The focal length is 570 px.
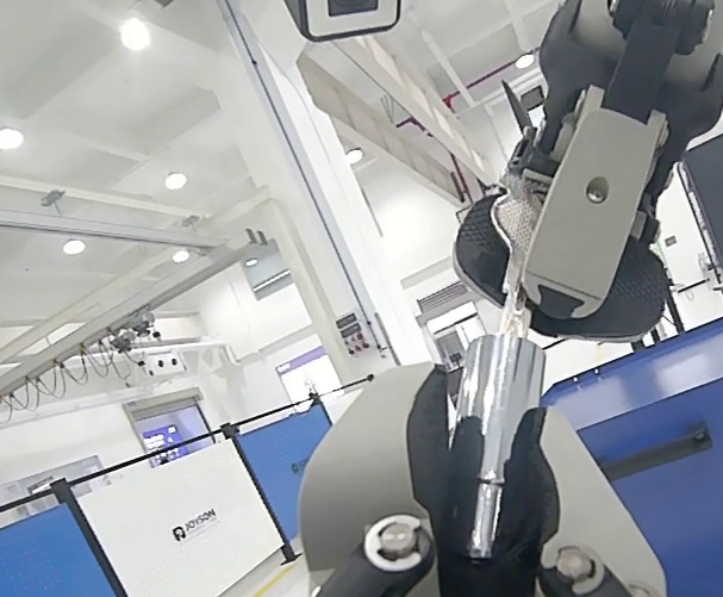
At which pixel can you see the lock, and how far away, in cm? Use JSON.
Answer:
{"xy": [500, 379], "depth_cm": 12.0}

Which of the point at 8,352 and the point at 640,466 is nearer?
the point at 640,466

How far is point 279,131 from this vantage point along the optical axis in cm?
522.4

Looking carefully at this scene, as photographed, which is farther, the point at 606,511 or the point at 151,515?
the point at 151,515

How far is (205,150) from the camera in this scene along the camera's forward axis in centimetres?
592.6

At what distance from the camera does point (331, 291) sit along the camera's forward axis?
5732 mm

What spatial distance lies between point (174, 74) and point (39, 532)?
139.75 inches

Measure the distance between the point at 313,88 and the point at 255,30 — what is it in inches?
42.37

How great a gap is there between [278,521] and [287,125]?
327.9 cm

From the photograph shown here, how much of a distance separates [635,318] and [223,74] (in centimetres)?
524.0

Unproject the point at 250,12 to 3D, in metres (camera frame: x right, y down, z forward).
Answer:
(-0.768, -2.044, 4.812)

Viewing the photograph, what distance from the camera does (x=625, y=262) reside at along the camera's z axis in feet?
0.495

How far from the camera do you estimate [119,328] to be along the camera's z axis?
6.223 meters

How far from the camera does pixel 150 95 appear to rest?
17.184 ft

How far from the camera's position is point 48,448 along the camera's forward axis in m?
5.372

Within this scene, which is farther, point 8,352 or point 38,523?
point 8,352

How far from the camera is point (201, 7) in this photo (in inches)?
187.21

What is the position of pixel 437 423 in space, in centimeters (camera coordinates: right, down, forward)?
(1.5, 2.6, 11.9)
